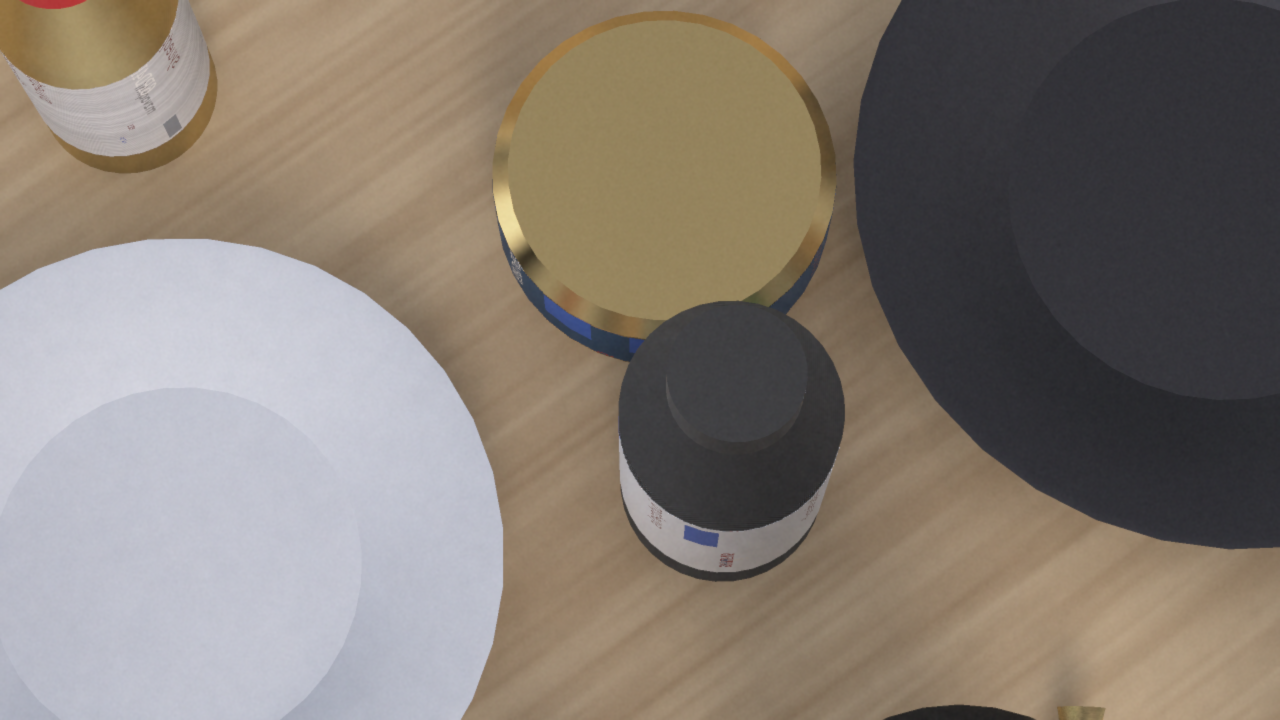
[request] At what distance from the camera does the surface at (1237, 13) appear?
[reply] approx. 76.6 cm
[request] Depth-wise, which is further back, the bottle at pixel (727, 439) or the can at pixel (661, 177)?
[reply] the can
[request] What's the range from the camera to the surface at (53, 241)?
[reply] approx. 75.6 cm
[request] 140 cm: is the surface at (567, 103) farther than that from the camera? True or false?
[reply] false
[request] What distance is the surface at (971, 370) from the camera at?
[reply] approx. 73.2 cm
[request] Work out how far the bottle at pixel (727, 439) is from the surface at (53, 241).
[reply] approx. 22.0 cm
